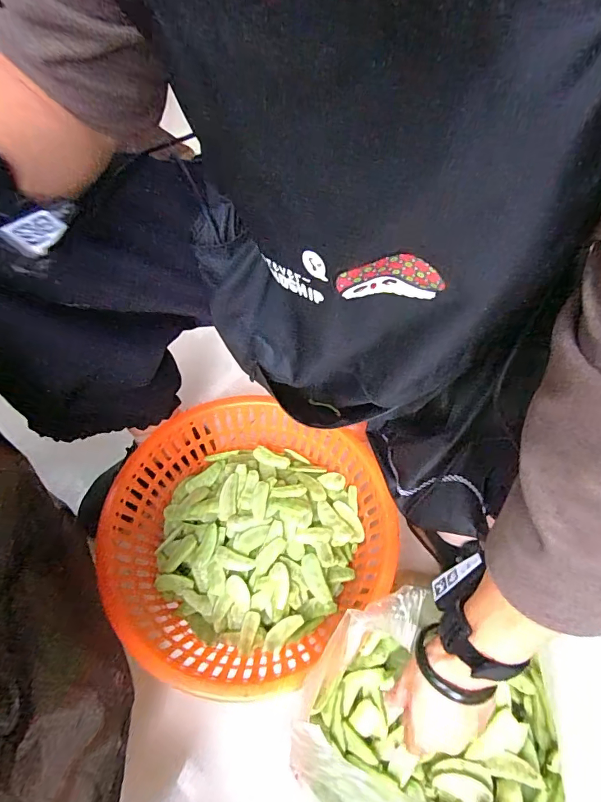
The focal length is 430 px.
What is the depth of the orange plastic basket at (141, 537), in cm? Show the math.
Endpoints: (93, 551), (400, 551)
Real size: about 40.3 cm
Size in the image = 400 - 93 = 307 px
Distance = focal length * real size / size in the image = 430 * 40.3 / 307 = 56.4 cm
